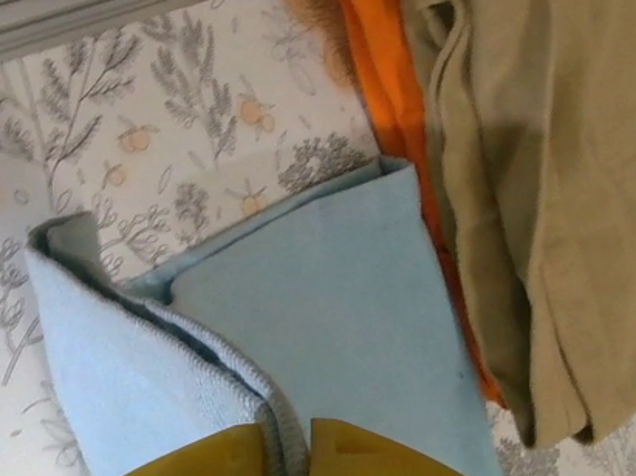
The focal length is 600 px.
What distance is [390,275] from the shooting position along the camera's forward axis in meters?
0.33

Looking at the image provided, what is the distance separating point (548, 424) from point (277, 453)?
268 millimetres

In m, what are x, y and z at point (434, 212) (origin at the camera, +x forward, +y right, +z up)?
(0.334, 0.063, 0.014)

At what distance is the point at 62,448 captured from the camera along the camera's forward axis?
261 millimetres

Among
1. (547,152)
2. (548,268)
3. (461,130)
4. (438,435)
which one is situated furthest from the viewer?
(438,435)

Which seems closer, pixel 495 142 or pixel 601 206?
pixel 495 142

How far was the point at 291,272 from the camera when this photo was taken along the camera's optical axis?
30.6 cm

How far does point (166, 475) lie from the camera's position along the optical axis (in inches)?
2.90

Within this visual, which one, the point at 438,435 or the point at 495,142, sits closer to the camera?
the point at 495,142

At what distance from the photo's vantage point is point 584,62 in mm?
324

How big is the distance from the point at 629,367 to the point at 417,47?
0.21 meters

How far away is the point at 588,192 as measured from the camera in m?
0.33

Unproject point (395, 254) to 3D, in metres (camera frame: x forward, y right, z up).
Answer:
(0.324, 0.040, -0.009)

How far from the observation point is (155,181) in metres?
0.28

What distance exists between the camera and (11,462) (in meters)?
0.25

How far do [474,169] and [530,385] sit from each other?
0.12 metres

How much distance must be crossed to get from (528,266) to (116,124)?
200 mm

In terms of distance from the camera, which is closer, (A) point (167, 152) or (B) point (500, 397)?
(A) point (167, 152)

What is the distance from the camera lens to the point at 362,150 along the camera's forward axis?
345 mm

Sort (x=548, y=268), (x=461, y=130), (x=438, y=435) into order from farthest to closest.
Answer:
(x=438, y=435)
(x=548, y=268)
(x=461, y=130)

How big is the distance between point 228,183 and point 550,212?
169 millimetres

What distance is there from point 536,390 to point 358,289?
10.0cm

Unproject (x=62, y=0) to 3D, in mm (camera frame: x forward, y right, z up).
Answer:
(248, -109, 101)
